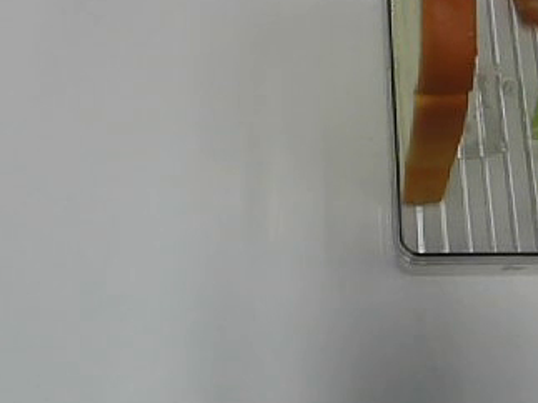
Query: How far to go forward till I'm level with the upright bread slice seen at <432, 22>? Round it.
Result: I'd say 0.18 metres.
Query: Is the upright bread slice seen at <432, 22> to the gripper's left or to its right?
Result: My answer: right.
